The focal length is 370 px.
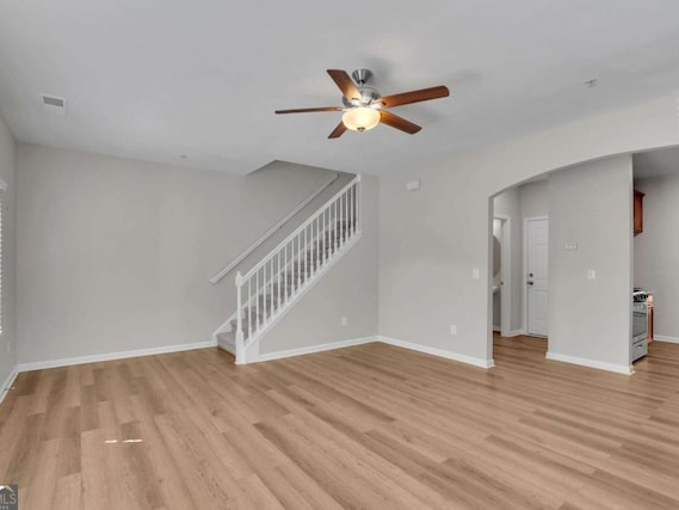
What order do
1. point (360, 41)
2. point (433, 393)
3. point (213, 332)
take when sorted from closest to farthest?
point (360, 41), point (433, 393), point (213, 332)

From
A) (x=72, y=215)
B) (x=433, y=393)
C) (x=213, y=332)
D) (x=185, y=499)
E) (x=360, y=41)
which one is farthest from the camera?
(x=213, y=332)

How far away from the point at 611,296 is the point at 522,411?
2232mm

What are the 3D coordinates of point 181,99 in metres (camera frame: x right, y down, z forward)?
(-1.36, -1.34, 3.18)

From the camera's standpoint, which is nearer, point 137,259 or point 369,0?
point 369,0

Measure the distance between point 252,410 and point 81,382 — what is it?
207cm

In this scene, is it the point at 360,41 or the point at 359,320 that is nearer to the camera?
the point at 360,41

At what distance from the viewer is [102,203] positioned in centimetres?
475

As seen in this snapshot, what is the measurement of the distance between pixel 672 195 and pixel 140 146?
805 centimetres

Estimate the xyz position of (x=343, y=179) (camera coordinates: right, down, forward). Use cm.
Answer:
(6, -141, 703)

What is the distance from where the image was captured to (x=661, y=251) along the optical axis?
646 cm

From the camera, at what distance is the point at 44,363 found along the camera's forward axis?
171 inches

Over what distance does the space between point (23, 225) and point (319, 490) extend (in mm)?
4514

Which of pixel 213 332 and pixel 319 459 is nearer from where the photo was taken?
pixel 319 459

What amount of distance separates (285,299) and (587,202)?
4056 millimetres

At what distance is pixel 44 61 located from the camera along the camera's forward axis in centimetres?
254

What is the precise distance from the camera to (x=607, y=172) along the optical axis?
4.64 metres

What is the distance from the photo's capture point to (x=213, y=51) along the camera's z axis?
8.14 feet

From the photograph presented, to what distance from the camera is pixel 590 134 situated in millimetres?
3751

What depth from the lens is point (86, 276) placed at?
4.62 meters

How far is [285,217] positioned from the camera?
626 centimetres

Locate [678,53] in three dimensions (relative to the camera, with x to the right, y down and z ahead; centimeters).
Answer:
(227, -135, 262)

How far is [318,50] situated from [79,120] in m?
2.66
